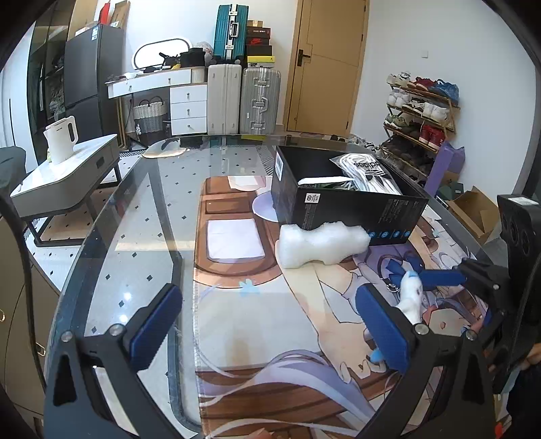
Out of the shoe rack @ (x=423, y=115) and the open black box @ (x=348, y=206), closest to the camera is the open black box.
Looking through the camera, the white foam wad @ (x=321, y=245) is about 7.2 inches away.
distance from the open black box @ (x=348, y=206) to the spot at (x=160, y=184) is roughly 11.4 inches
